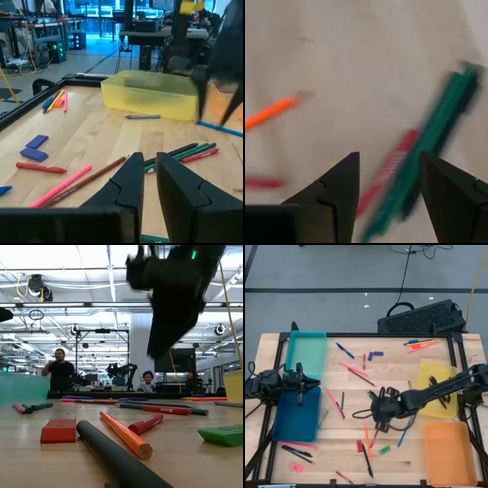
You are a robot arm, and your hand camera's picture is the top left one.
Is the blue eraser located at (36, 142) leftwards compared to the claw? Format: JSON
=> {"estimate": true}
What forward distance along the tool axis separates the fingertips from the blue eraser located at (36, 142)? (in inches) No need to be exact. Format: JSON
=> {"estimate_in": 12}
